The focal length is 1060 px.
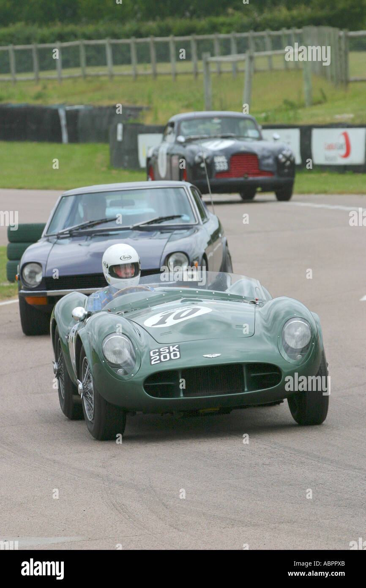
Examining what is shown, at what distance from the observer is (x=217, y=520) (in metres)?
4.51

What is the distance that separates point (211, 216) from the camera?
11414 mm

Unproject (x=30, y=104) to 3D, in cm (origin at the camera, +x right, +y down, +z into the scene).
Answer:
(-601, -744, 4162)

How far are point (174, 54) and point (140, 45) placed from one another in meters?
1.96

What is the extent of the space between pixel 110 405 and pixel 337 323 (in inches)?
173

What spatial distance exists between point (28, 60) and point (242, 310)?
49.1 meters

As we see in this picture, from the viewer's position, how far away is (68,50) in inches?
2076

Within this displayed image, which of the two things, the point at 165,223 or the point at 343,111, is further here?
the point at 343,111

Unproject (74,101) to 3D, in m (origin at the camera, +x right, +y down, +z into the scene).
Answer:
(-5.07, -8.94, 49.28)

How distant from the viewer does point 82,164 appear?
32625 millimetres

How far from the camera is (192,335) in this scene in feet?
19.8

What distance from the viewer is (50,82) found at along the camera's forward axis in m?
53.8

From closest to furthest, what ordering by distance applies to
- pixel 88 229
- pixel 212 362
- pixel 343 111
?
pixel 212 362 → pixel 88 229 → pixel 343 111

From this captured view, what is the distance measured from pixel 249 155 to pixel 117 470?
15.5 meters

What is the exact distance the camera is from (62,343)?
6.95 m

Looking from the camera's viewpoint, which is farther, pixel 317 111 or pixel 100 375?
pixel 317 111

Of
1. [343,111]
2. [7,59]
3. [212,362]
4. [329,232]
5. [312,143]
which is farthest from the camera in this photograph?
[7,59]

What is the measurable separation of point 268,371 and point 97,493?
1379mm

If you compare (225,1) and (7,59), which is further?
(225,1)

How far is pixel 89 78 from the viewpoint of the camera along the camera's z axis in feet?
173

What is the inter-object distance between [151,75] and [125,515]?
47.5 meters

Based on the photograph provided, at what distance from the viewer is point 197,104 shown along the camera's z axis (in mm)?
40750

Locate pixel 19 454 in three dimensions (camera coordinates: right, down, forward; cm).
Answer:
(-92, 91, 598)
